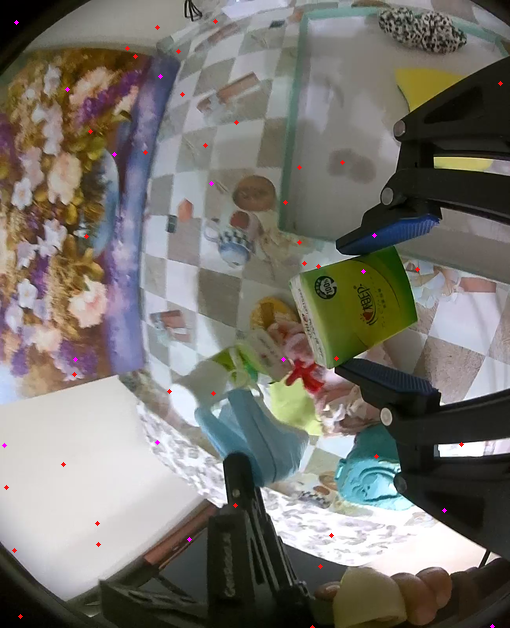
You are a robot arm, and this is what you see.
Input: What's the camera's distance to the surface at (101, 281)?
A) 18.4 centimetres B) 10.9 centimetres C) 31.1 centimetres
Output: C) 31.1 centimetres
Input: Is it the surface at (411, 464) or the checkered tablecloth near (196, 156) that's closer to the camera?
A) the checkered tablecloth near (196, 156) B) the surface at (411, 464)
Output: B) the surface at (411, 464)
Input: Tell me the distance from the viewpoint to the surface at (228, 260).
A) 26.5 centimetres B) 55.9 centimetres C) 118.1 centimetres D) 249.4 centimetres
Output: A) 26.5 centimetres
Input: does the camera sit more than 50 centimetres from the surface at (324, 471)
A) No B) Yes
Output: A) No
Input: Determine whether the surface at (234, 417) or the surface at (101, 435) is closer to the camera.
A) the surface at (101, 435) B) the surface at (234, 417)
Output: B) the surface at (234, 417)
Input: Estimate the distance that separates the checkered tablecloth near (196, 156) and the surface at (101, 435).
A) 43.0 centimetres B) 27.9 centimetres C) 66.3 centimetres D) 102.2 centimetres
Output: C) 66.3 centimetres
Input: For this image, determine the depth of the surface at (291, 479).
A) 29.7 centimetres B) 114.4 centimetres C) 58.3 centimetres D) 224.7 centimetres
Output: A) 29.7 centimetres
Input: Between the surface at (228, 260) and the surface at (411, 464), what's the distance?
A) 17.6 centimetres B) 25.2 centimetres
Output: B) 25.2 centimetres
